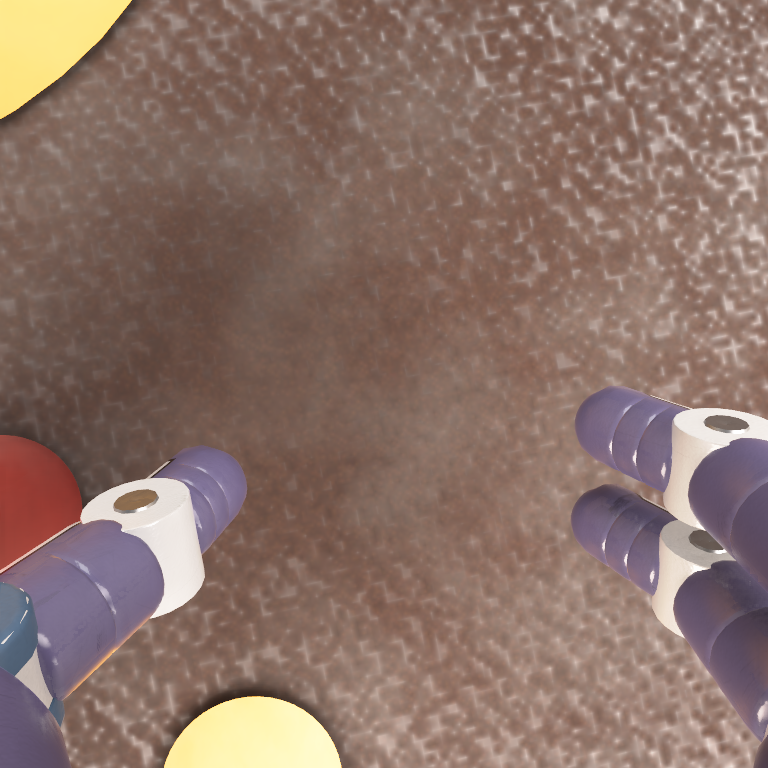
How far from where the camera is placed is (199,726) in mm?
179

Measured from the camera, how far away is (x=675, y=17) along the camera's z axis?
0.200 metres

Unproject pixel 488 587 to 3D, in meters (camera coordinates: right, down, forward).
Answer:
(0.035, 0.067, 0.192)

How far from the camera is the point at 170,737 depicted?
0.602ft

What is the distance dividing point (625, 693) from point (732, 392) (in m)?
0.108

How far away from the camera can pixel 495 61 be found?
0.195 meters

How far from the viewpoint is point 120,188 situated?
0.606ft

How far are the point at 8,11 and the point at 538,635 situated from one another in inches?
10.29

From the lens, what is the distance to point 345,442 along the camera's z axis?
189 mm

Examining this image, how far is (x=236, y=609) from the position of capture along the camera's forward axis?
7.31 inches

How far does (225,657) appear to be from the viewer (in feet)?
0.607

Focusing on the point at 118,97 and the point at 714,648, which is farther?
the point at 118,97

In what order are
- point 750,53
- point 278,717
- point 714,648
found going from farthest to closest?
point 750,53
point 278,717
point 714,648

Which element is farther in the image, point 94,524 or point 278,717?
point 278,717

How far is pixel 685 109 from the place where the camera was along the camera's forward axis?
20.0cm

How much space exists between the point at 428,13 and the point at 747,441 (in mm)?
173

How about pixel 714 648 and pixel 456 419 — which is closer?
pixel 714 648

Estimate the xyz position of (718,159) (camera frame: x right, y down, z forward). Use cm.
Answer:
(11.6, -7.8, 20.0)

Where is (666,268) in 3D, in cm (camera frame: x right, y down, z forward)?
(9.7, -4.0, 19.8)

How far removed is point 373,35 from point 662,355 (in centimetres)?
14.5

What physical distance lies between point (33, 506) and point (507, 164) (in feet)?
0.573

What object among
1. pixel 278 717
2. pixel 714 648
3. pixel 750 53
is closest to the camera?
pixel 714 648

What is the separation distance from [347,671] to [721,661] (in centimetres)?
12.9
